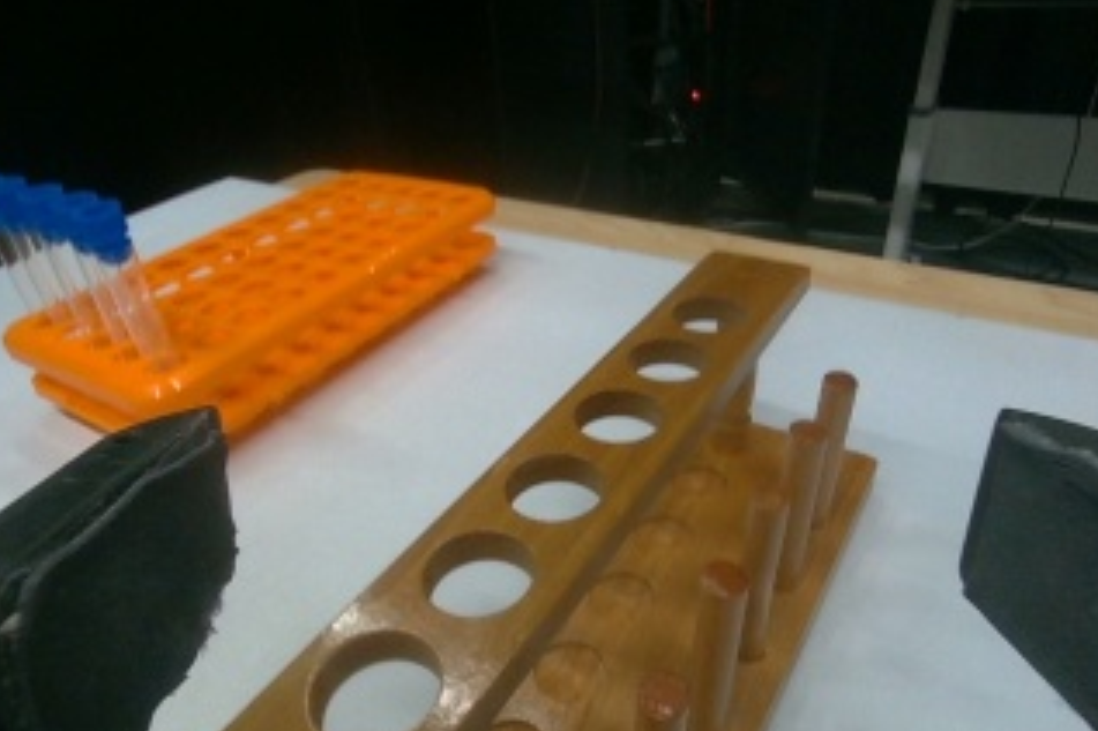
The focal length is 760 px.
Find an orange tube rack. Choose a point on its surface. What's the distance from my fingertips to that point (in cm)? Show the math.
Where the fingertips would meet: pixel (577, 437), depth ≈ 11.2 cm
Orange tube rack: pixel (282, 292), depth ≈ 36.0 cm
Ahead = object depth - fingertip depth = 36.0 - 11.2 = 24.8 cm
Right of the fingertips ≈ -12.2 cm
Down from the fingertips ≈ -5.5 cm
Straight-line distance = sqrt(ahead^2 + right^2 + down^2) = sqrt(24.8^2 + (-12.2)^2 + (-5.5)^2) = 28.2 cm
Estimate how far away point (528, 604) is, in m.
0.142
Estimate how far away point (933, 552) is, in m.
0.253
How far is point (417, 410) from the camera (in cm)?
35.0
